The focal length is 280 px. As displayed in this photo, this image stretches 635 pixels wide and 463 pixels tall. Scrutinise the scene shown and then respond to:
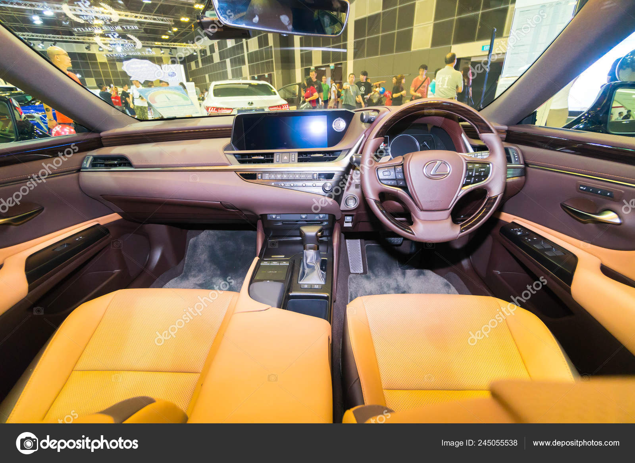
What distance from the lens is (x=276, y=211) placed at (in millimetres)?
1910

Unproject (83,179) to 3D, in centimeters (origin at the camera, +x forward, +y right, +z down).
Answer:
(184, -152, -34)

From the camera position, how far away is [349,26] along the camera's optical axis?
772 centimetres

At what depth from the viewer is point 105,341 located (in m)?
1.11

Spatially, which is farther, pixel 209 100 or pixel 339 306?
pixel 209 100

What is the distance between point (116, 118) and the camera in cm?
201

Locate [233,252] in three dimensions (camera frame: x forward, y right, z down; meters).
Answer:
(2.56, -0.76, 0.19)

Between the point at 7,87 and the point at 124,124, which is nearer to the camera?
the point at 7,87

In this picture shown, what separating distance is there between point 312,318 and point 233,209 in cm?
114

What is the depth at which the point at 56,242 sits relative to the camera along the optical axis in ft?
5.16

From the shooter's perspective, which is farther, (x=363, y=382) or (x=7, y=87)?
(x=7, y=87)

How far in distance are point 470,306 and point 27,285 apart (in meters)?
2.00

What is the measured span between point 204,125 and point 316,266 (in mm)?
1289

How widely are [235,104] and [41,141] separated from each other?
9.40 feet

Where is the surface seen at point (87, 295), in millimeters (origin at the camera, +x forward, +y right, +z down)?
(1771, -1438, 403)

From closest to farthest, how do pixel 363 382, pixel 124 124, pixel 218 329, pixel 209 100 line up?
pixel 363 382 → pixel 218 329 → pixel 124 124 → pixel 209 100

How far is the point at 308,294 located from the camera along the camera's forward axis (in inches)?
55.7

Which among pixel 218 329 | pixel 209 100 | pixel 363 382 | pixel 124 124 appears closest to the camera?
pixel 363 382

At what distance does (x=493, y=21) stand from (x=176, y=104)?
6775mm

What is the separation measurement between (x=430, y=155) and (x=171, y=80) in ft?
8.64

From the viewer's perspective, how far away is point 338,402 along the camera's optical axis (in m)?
1.33

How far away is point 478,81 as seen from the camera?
226 inches

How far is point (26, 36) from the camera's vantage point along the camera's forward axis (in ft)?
4.74
